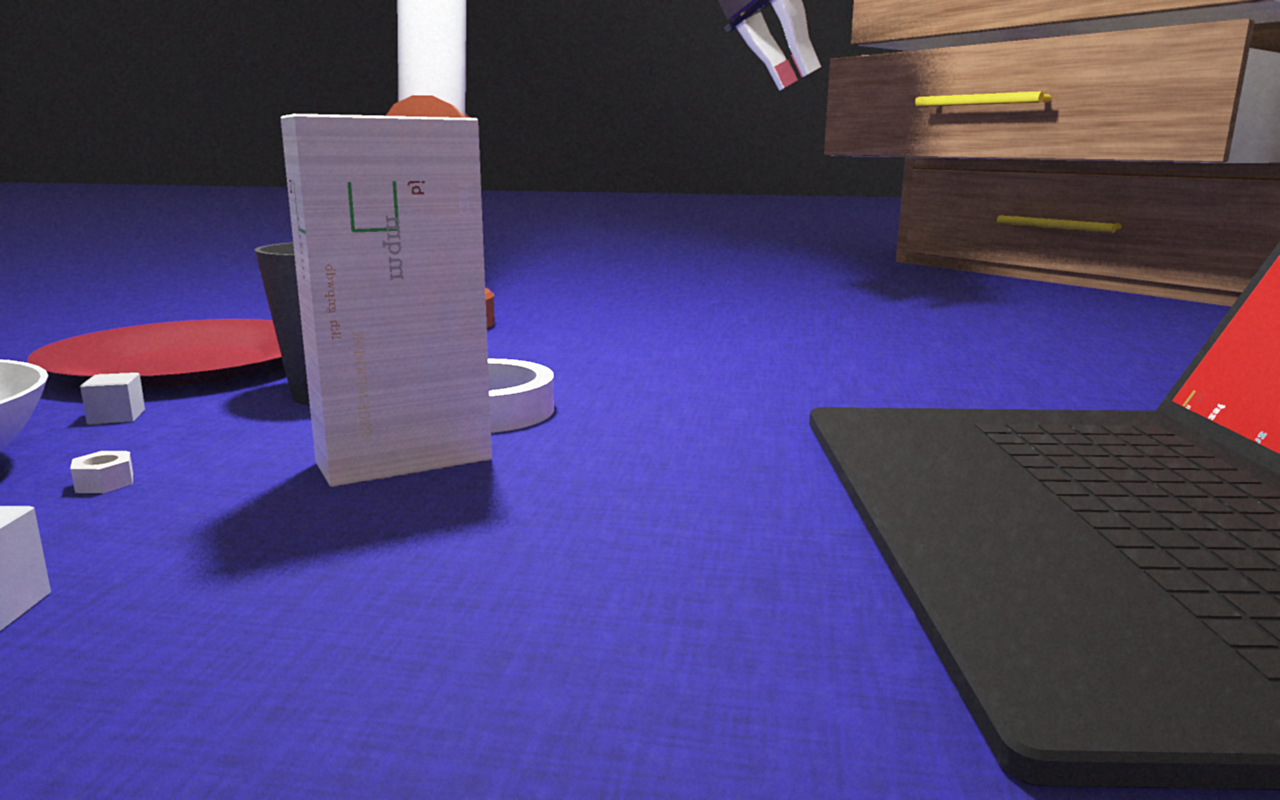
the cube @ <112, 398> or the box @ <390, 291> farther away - The cube.
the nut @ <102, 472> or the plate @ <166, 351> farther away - The plate.
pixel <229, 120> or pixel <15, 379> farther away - Pixel <229, 120>.
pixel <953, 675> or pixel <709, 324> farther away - Pixel <709, 324>.
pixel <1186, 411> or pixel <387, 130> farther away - Pixel <1186, 411>.
